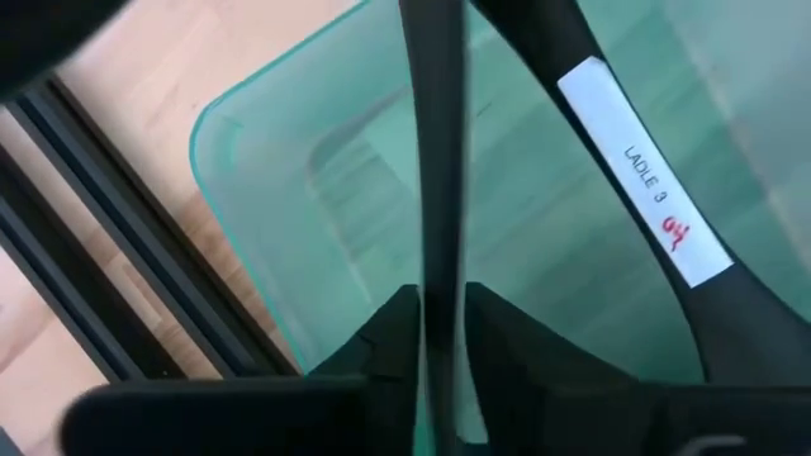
What three-part shift, in the hand's frame, reaches the white label located at (644, 190)? I need it in mm. Just the number. Count left and down and forward as positive.
=> -54, -28, +11
